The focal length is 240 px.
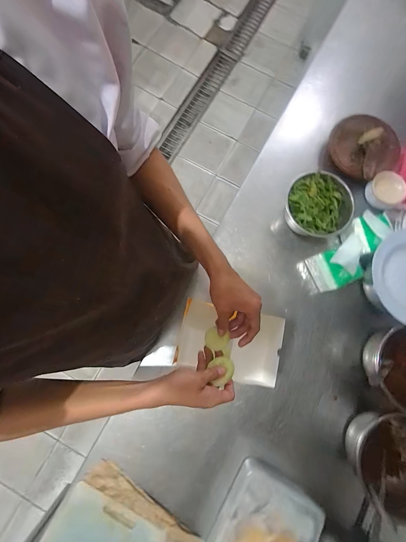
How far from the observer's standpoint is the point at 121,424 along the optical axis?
561mm

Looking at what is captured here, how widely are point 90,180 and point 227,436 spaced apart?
608 millimetres

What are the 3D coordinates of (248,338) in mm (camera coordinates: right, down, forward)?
(79, 119, 420)

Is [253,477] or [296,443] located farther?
[296,443]

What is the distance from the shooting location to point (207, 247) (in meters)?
0.39

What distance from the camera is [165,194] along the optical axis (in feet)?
1.25

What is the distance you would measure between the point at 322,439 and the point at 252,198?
657 mm

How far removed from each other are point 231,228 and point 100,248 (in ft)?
1.54

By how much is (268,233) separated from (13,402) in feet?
2.08

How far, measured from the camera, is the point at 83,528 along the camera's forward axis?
0.52 metres

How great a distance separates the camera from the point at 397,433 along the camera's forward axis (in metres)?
0.55

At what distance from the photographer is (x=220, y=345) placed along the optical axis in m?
0.43

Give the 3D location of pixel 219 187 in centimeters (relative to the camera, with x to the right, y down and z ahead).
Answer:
(10.8, -55.9, 161.0)

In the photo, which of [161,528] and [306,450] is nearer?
[161,528]

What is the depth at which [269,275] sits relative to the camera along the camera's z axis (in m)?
0.65

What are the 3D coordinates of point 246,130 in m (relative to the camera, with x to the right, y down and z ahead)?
(0.300, -0.975, 1.663)

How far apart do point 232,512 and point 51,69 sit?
71.4cm

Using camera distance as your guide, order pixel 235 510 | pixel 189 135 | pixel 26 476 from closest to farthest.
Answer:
pixel 235 510 → pixel 26 476 → pixel 189 135

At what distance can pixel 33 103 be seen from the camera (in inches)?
5.84

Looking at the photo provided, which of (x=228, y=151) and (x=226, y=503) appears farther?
(x=228, y=151)

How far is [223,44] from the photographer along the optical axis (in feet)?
5.93

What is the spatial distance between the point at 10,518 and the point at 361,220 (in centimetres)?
203.6

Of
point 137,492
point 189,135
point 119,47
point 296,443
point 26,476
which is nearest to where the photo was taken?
point 119,47
